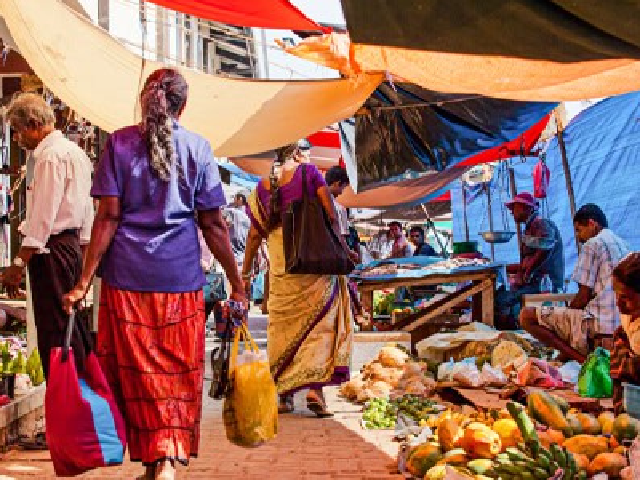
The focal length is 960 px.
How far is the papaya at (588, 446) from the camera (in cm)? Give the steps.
Edge pixels: (562, 444), (609, 448)
Physical size ≈ 21.1 cm
Size in pixels = √((609 − 562)² + (448 − 444)²) = 47 px
Depth = focal length × physical size / size in pixels = 960 × 21.1 / 47 = 431.0 cm
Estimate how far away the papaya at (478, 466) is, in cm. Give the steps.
Edge pixels: (466, 465), (493, 465)
Physical size ≈ 12.0 cm
Size in pixels = 493 − 466 = 27 px
Depth = focal length × physical size / size in pixels = 960 × 12.0 / 27 = 426.7 cm
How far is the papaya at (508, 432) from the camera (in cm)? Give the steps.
Edge pixels: (500, 418), (516, 445)
Physical size ≈ 15.1 cm
Size in pixels = √((516 − 500)² + (445 − 418)²) = 31 px
Depth = focal length × physical size / size in pixels = 960 × 15.1 / 31 = 467.6 cm
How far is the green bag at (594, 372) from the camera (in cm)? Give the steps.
Edge pixels: (596, 347), (596, 398)
Physical size ≈ 32.3 cm
Size in pixels = 398 − 347 = 51 px
Depth = focal length × physical size / size in pixels = 960 × 32.3 / 51 = 608.0 cm
